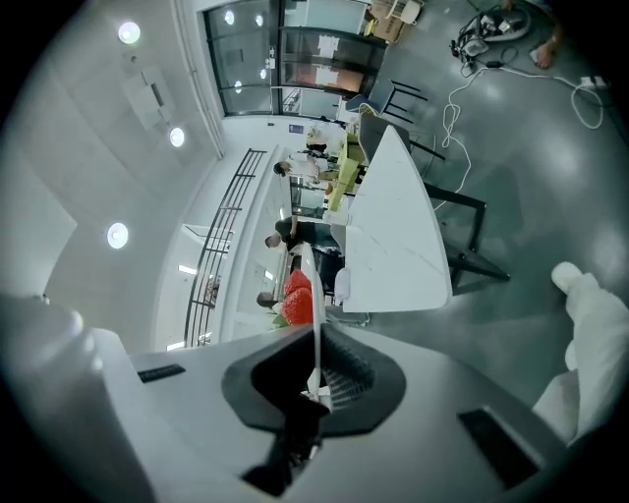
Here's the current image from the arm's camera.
Need depth of the spot at column 431, row 229 from the camera. (in metres)
Around 0.28 metres.
Kindly provide the distance between the spot at column 341, row 164 and the spot at column 256, row 163. (in metres)
Around 4.39 metres.
Does the spot at column 246, row 192 or the spot at column 415, row 229 sit farther from the camera?
The spot at column 246, row 192.
I want to know how far the spot at column 341, row 164 is from the camera. (in metres)
Around 1.75 metres.
Which has the larger depth value, the spot at column 429, row 160 or the spot at column 256, row 163?
The spot at column 256, row 163.
What distance is the spot at column 199, row 284 from the camera at? (in metres)
Around 3.26 metres.
